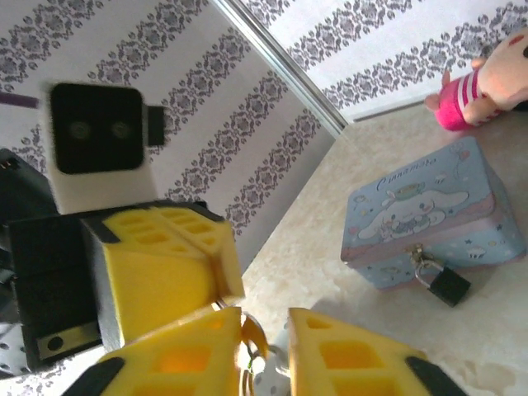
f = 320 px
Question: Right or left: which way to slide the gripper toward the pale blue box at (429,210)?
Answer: That's right.

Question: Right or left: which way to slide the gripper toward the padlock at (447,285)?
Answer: That's right.

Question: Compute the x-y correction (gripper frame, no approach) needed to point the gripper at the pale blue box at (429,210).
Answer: It's 17.3 cm right and 8.9 cm down.

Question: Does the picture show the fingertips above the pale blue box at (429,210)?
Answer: No.

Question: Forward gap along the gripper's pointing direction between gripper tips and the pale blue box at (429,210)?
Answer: About 23.3 cm.

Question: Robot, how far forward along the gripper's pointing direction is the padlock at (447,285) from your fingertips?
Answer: 18.9 cm in the pointing direction.

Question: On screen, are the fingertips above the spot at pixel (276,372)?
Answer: Yes.

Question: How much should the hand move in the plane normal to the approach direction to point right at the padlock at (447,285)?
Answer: Shift 18.6 cm right and 15.3 cm down.

